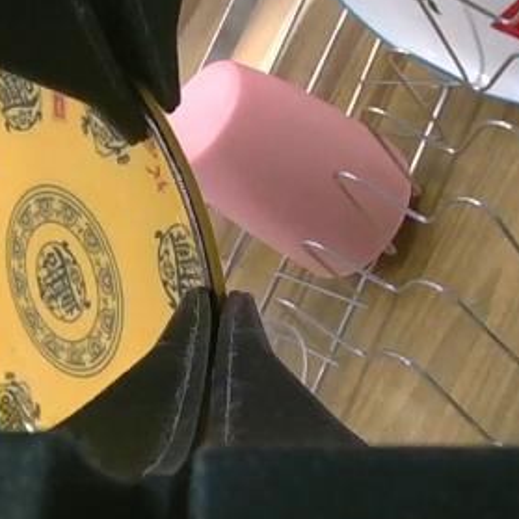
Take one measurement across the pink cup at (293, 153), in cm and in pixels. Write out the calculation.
True span ≈ 6.9 cm
Endpoints: (247, 231), (325, 102)
Span in pixels = √((325 − 247)² + (231 − 102)²) = 151 px
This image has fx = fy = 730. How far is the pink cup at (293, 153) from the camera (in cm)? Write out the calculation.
Distance = focal length × true span ÷ span in pixels = 730 × 6.9 ÷ 151 = 33.4 cm
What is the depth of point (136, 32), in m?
0.130
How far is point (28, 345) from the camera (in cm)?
22.0
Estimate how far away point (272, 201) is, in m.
0.321
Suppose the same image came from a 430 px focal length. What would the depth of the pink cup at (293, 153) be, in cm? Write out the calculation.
Distance = focal length × true span ÷ span in pixels = 430 × 6.9 ÷ 151 = 19.6 cm
